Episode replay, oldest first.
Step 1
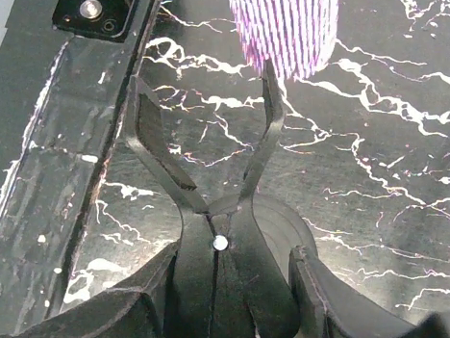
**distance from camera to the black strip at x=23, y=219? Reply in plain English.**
The black strip at x=23, y=219 sits about 343 mm away.

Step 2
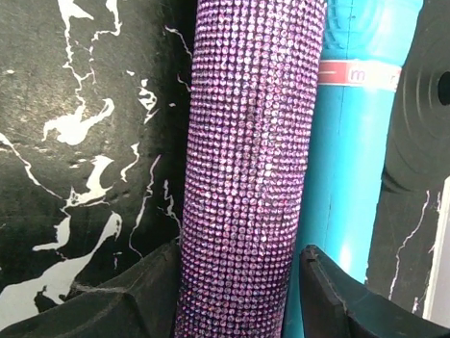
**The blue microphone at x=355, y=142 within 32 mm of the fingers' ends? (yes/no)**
No.

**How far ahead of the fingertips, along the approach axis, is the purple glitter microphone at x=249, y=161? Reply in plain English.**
Something like 7 mm.

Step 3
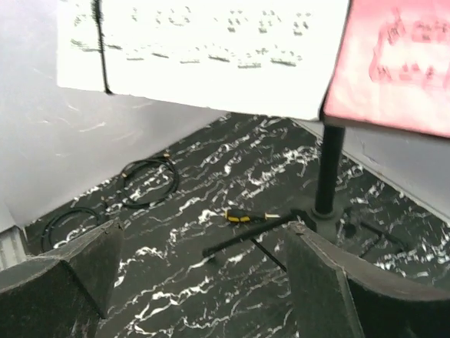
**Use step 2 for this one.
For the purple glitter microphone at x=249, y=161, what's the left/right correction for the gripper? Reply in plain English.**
5 mm right or so.

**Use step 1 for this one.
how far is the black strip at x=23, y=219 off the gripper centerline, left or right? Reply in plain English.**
Close to 185 mm left.

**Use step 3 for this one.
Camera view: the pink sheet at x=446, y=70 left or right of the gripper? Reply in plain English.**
Right.

